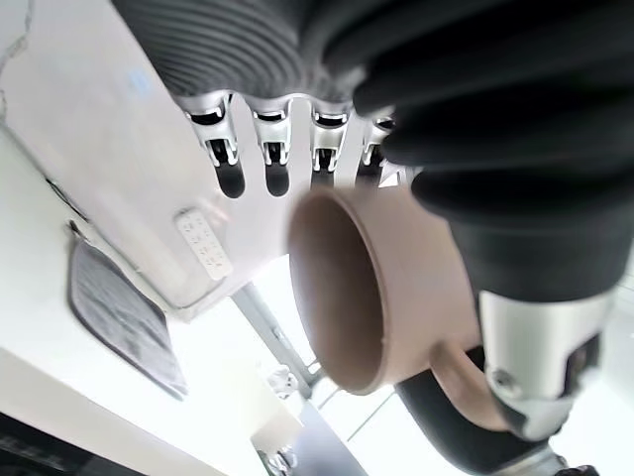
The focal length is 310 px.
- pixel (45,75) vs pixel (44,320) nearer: Pixel (44,320).
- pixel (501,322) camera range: 7.3 centimetres.
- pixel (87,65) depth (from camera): 59.3 centimetres.
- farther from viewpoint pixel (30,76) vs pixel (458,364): Pixel (30,76).
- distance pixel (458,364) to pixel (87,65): 79.6 centimetres.
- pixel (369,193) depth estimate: 13.2 centimetres.
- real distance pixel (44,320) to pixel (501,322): 36.4 centimetres.
